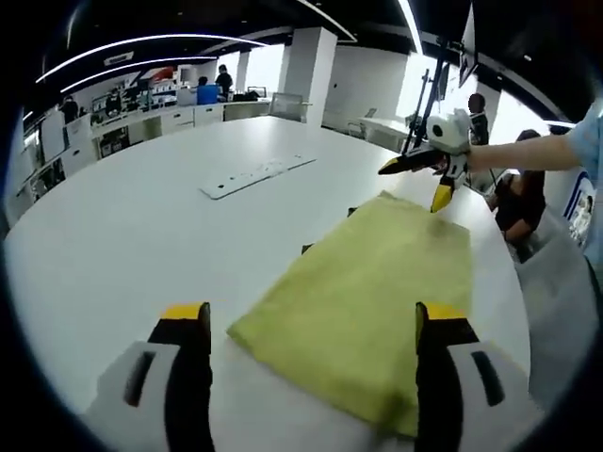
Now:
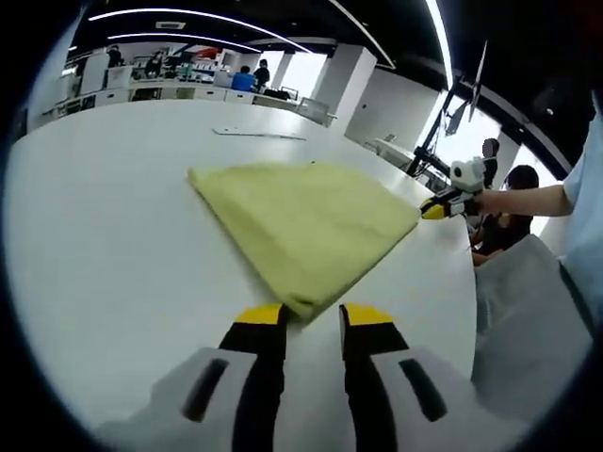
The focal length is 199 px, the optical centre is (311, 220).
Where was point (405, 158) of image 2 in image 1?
[394, 132]
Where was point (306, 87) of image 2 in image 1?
[272, 81]
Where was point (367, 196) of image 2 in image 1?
[422, 237]
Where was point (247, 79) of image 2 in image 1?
[211, 90]
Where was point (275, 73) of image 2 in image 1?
[236, 75]
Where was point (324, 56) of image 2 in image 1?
[282, 46]
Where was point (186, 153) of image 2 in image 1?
[191, 268]
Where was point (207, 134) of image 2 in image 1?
[200, 204]
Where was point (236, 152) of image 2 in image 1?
[256, 233]
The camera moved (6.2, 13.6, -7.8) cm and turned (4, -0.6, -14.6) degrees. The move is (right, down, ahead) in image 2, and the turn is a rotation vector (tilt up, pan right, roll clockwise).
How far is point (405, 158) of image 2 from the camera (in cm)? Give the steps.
Match in image 1: (394, 132)
Lens distortion: too large to triangulate
Depth by eye ≈ 199.2 cm
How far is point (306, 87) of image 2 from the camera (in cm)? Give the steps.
Match in image 1: (272, 81)
Lens distortion: too large to triangulate
Depth by eye ≈ 455.8 cm
